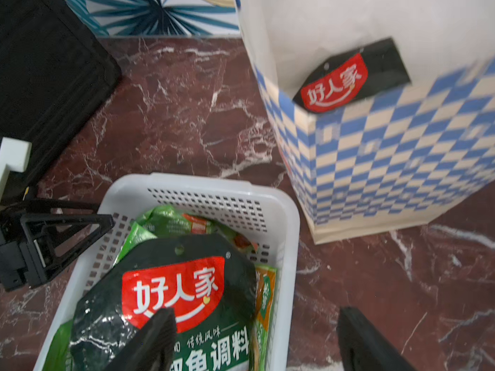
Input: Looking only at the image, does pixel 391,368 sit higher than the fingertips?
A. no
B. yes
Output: A
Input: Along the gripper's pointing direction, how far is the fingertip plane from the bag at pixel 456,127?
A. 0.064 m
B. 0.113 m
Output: A
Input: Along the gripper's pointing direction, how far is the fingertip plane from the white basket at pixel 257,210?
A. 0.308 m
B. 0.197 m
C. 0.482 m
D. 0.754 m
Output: B
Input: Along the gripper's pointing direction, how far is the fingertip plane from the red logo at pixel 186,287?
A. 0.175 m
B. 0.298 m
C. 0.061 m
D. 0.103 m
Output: D
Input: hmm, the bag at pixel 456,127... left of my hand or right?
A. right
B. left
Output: A
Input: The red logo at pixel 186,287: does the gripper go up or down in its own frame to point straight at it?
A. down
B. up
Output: A
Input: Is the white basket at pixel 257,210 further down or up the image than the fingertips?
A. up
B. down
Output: A
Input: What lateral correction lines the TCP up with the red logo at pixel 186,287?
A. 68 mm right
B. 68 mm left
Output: B
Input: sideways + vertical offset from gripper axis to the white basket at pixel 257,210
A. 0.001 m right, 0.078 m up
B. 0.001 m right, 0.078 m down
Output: B
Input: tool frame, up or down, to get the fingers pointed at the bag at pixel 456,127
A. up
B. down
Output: A
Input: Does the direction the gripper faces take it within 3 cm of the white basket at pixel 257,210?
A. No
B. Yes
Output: A
